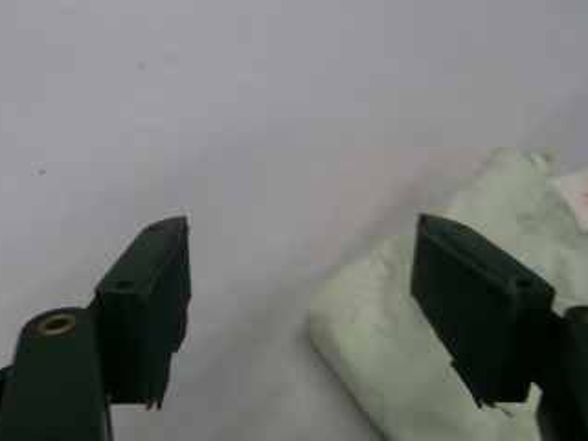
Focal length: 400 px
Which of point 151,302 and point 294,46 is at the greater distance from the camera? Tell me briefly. Point 294,46 lies farther out.
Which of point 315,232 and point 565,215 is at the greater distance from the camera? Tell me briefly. Point 315,232 lies farther out.
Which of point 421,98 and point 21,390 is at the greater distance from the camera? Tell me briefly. Point 421,98 lies farther out.
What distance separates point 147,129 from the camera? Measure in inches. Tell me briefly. Depth: 7.6 inches.
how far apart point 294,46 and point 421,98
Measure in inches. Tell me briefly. Just about 3.3 inches.
